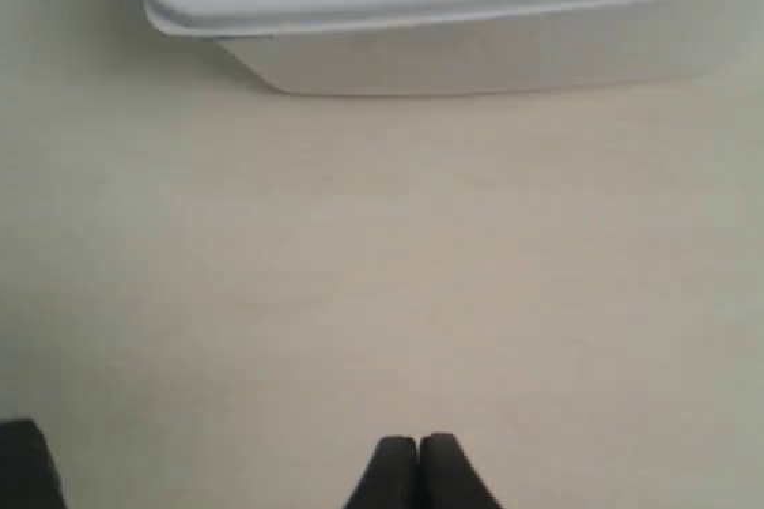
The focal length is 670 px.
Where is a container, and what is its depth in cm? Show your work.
Position in the image: (449, 38)
Endpoints: (223, 47), (702, 47)
Size in pixels = 702 − 223 = 479 px
Real size ≈ 14.0 cm
Depth = focal length × real size / size in pixels = 670 × 14.0 / 479 = 19.6 cm
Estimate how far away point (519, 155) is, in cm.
22.1
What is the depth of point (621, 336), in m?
0.204
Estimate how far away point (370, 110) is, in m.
0.240
